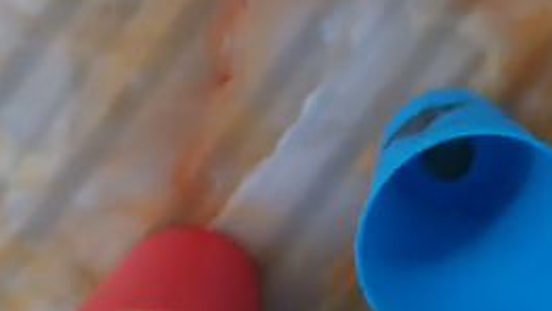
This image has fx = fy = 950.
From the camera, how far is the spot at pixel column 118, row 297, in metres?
Maybe 0.313 metres.
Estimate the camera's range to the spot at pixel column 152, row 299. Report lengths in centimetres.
It's about 30.5 centimetres away.
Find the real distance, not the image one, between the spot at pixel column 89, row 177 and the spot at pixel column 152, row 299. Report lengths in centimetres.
Around 8.9 centimetres.
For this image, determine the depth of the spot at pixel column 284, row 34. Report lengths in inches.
Roughly 14.1 inches.
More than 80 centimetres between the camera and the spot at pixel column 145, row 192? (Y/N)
N
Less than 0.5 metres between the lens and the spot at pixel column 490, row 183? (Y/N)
Y
